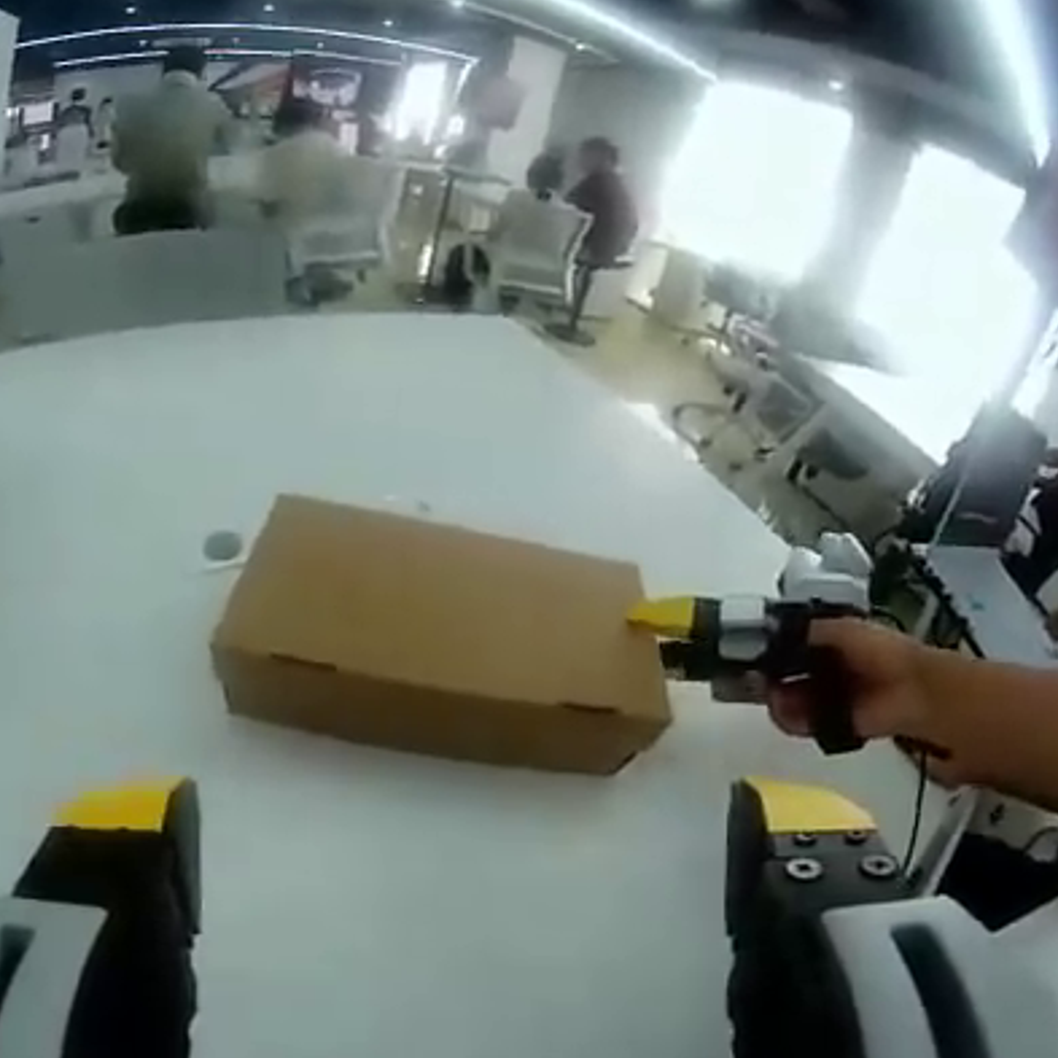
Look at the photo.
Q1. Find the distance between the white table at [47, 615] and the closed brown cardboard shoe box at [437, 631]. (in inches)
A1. 13.2

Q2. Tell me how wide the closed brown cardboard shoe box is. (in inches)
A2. 6.6

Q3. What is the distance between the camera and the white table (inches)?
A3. 15.4

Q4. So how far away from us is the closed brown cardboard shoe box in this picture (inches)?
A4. 14.3

